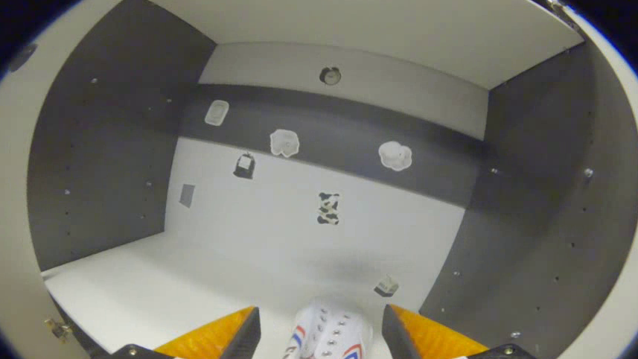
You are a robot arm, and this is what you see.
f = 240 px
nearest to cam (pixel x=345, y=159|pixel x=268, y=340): Pixel x=268, y=340
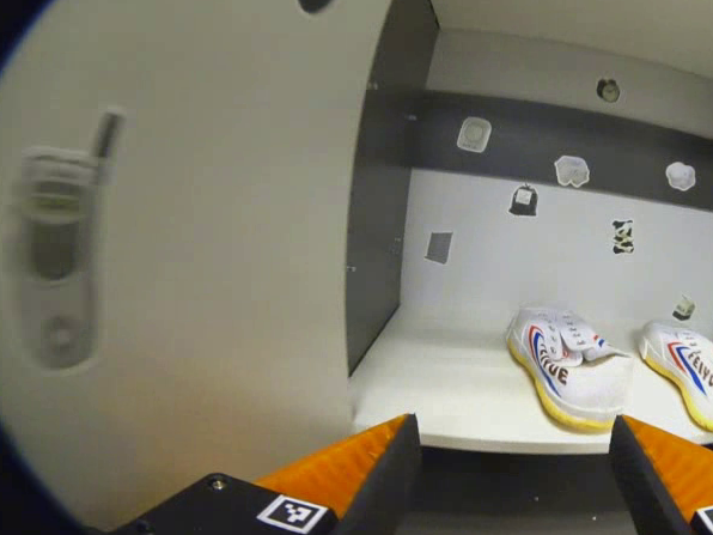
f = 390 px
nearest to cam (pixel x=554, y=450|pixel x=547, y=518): Pixel x=554, y=450
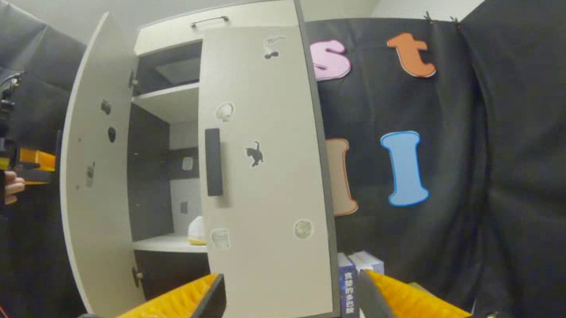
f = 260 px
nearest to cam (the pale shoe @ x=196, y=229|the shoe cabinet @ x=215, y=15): The pale shoe
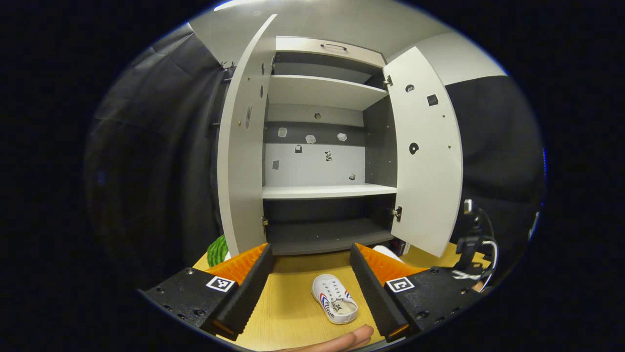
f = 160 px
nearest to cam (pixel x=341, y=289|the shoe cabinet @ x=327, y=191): Pixel x=341, y=289
